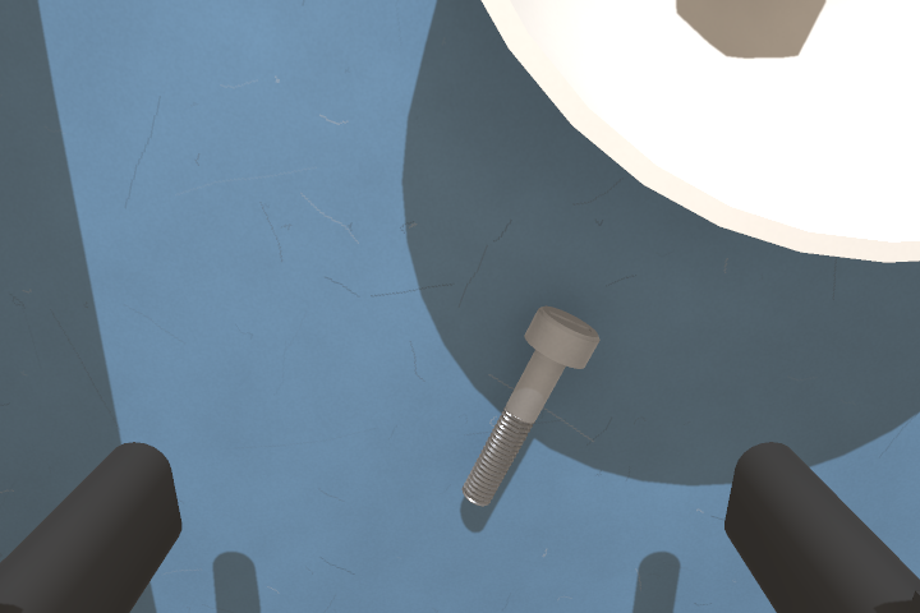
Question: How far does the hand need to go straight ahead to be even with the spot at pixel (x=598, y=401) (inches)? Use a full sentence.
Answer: Along the tool axis, the spot at pixel (x=598, y=401) sits beyond the tool tip by 1.4 inches.

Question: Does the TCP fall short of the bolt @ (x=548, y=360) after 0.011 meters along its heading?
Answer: Yes.

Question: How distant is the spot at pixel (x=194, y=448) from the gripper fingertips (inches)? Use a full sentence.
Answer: Measured from the fingertips, the spot at pixel (x=194, y=448) is 3.0 inches away.

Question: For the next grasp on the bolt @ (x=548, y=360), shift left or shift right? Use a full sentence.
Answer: The side of the gripper that the bolt @ (x=548, y=360) is on is the right.

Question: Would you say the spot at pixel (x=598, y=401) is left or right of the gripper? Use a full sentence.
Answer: Compared with the jaws, the spot at pixel (x=598, y=401) is off to the right.

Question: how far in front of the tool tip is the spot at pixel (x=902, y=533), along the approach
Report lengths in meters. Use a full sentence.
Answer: Counting only the direction the gripper points, the spot at pixel (x=902, y=533) is ahead of the jaw tips by 0.036 meters.

